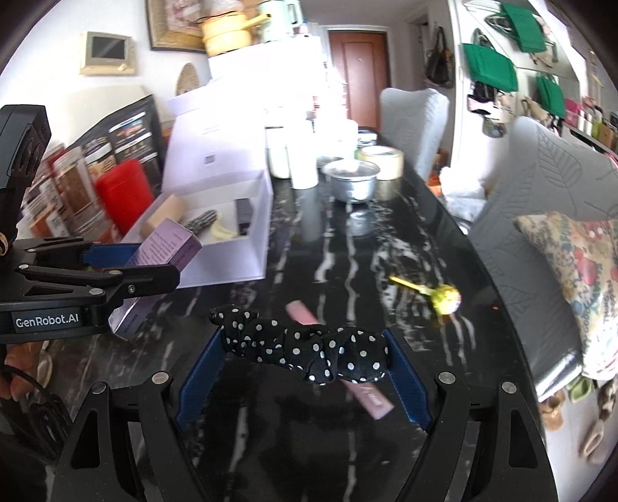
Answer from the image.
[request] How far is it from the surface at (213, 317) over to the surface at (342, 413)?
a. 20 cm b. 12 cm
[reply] b.
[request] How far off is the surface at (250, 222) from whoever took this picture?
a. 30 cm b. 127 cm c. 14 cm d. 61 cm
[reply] a.
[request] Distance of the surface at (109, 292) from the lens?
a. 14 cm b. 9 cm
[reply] b.
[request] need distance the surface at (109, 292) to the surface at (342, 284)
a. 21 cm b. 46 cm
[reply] a.
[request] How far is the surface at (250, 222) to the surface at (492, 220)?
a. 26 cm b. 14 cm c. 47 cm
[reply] c.
